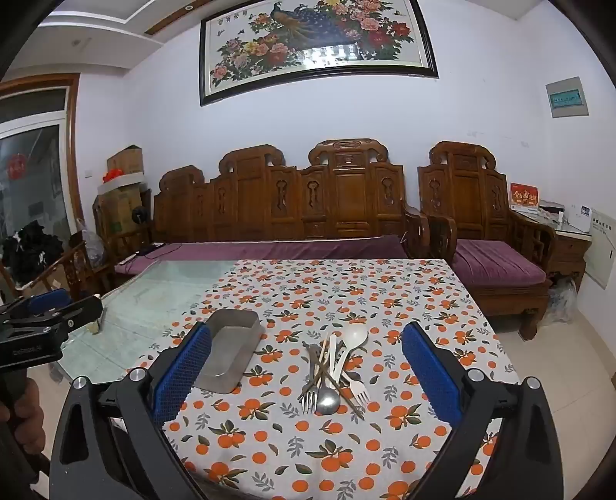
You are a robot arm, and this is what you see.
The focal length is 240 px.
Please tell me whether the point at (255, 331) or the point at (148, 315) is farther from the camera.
point at (148, 315)
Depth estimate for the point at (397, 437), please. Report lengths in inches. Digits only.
10.3
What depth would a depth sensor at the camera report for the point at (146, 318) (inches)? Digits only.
24.4
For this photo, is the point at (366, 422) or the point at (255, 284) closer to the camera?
point at (366, 422)
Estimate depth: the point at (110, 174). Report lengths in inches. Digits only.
60.9
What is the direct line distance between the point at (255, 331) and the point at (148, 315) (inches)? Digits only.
16.9
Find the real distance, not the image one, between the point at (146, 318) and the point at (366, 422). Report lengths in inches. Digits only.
27.1
